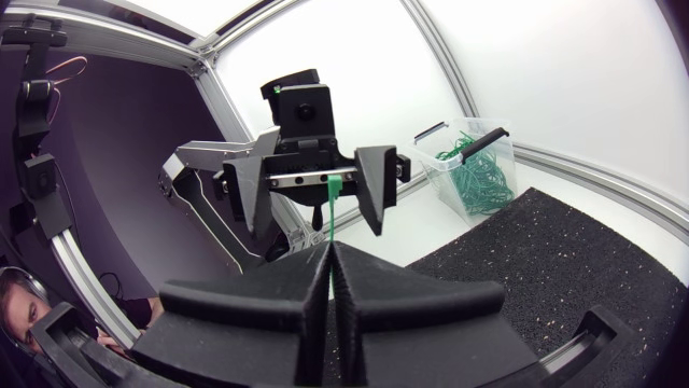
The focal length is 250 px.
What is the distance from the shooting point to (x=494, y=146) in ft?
1.31

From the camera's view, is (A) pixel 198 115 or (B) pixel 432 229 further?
(A) pixel 198 115

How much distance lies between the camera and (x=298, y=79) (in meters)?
0.23

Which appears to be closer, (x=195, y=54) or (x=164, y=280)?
(x=195, y=54)

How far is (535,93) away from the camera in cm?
40.0

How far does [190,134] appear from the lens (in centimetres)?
190.5

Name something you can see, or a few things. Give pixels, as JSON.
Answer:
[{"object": "transparent bin", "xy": [506, 162]}]

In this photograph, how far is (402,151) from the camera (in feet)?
2.60

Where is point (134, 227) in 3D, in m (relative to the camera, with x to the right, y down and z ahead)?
(-1.194, 0.275, 1.079)

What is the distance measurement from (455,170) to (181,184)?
1.743 ft

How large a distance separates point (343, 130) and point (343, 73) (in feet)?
0.61

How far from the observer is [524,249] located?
30.4cm

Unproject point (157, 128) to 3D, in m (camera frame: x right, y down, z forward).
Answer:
(-1.395, -0.419, 1.535)

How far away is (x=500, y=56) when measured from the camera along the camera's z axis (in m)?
0.46

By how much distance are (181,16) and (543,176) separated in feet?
3.33

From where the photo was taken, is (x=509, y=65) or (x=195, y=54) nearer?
(x=509, y=65)

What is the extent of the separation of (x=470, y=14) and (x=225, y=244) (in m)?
0.80

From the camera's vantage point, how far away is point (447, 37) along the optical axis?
631mm
